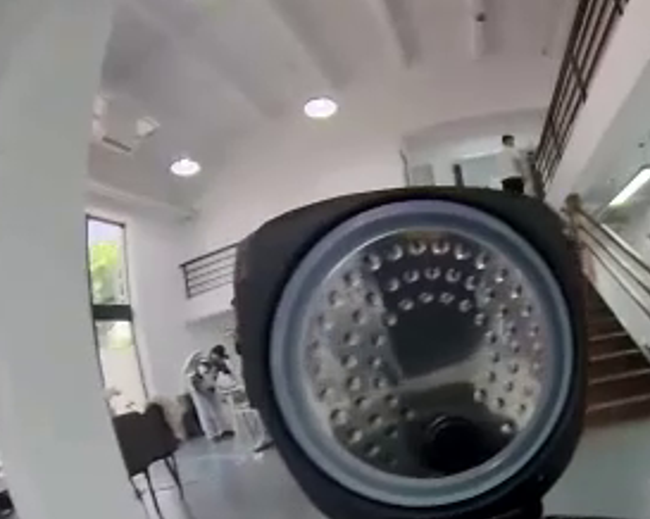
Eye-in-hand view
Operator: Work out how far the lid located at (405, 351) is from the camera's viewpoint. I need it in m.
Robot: About 0.251 meters.
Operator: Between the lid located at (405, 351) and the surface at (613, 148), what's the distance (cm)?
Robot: 366.2 centimeters or so.
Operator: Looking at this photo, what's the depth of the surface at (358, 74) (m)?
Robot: Close to 6.500 meters.
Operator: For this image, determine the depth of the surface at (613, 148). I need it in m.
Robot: 2.665 meters from the camera.
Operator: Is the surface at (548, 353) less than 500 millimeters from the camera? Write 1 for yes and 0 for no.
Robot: 1
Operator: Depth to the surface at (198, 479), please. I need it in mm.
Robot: 3190 millimeters or so.
